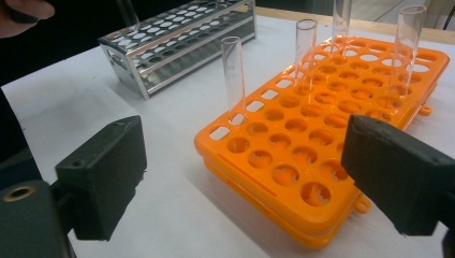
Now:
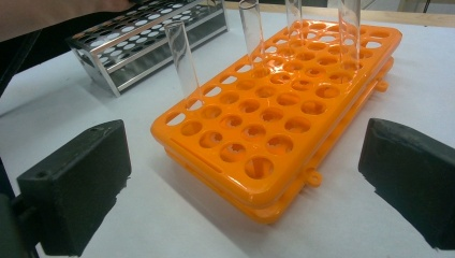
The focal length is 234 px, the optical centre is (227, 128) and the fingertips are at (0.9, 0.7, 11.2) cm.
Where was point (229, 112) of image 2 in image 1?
[276, 130]
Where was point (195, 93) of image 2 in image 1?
[238, 106]
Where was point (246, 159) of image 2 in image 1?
[301, 184]
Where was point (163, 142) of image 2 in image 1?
[208, 156]
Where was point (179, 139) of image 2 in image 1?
[227, 155]
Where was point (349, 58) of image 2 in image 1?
[396, 81]
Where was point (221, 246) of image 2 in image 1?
out of view
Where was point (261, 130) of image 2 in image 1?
[311, 152]
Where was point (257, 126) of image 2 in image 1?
[307, 148]
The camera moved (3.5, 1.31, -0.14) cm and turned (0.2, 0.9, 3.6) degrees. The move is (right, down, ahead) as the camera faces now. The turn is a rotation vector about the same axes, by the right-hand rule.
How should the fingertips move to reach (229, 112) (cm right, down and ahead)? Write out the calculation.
Same point in image 1: (276, 130)
Lens distortion: small
Without the rotation = (276, 130) rotated by (-0.2, -0.9, -3.6) degrees = (272, 128)
Disparity in x = 272 - 229 = 43 px
Pixels from centre = 272 - 227 = 45 px
Depth = (focal length · move right - pixels from centre · move ahead) / disparity = (234 · 3.5 - 45 · (-0.14)) / 43 = (819 - (-6.3)) / 43 = 825.3 / 43 = 19.2 cm
Right of the camera = (x - centre x) · depth / focal length = (229 - 227) · 19.2 / 234 = 0.2 cm
Down from the camera = (y - centre y) · depth / focal length = (112 - 128) · 19.2 / 234 = -1.3 cm
Offset = (right, down, depth) - fingertips = (0.2, -1.3, 19.2) - (0.9, 0.7, 11.2) = (-0.7, -2.0, 8.0) cm
Between the fingers? no
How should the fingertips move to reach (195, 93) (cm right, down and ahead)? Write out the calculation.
Same point in image 1: (238, 106)
Lens distortion: small
Without the rotation = (238, 106) rotated by (-0.2, -0.9, -3.6) degrees = (233, 106)
Disparity in x = 233 - 195 = 38 px
Pixels from centre = 233 - 227 = 6 px
Depth = (focal length · move right - pixels from centre · move ahead) / disparity = (234 · 3.5 - 6 · (-0.14)) / 38 = (819 - (-0.84)) / 38 = 819.84 / 38 = 21.6 cm
Right of the camera = (x - centre x) · depth / focal length = (195 - 227) · 21.6 / 234 = -3.0 cm
Down from the camera = (y - centre y) · depth / focal length = (93 - 128) · 21.6 / 234 = -3.2 cm
Offset = (right, down, depth) - fingertips = (-3.0, -3.2, 21.6) - (0.9, 0.7, 11.2) = (-3.9, -3.9, 10.4) cm
Between the fingers? no
